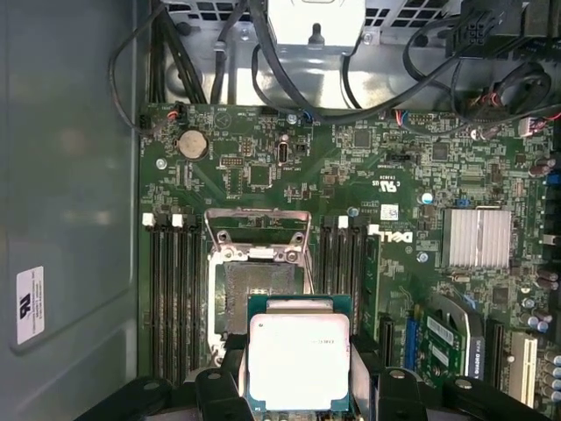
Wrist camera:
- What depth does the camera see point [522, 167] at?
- Approx. 256 mm
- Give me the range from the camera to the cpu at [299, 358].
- Approx. 141 mm
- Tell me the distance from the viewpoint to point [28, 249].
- Approx. 145 mm
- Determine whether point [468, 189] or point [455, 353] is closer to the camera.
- Point [455, 353]
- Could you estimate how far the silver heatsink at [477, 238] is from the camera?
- Approx. 248 mm
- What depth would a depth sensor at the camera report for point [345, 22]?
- Approx. 170 mm
